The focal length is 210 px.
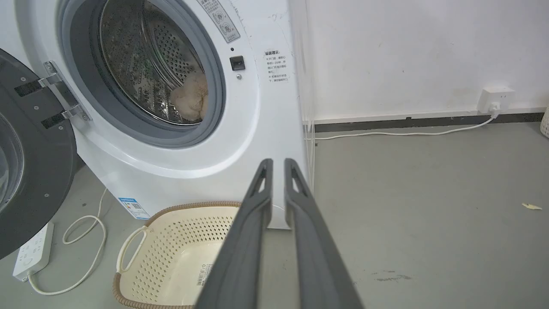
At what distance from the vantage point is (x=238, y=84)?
0.37m

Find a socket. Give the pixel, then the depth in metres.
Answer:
[496,98], 0.735 metres

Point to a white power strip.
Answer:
(31, 251)

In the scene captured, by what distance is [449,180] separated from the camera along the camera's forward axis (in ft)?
2.14

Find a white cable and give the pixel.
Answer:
(399,134)

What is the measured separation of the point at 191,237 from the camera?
2.009 ft

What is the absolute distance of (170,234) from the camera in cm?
58.4

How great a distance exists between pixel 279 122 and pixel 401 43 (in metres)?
0.64

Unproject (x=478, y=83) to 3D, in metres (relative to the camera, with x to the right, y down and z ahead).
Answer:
(0.760, -0.255, 0.743)

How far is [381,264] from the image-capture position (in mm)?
503

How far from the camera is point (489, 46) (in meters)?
0.67

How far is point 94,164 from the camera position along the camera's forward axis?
0.57m

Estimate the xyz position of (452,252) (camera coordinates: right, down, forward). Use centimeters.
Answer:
(44.0, 24.4, 49.3)

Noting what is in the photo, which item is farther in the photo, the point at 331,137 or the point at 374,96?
the point at 331,137

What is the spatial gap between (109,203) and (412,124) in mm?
1312

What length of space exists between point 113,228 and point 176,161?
0.48 meters

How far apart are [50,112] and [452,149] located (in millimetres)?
1178

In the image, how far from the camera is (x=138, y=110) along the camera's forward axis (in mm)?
541

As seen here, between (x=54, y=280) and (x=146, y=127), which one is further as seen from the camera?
(x=54, y=280)

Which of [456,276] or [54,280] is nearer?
[456,276]
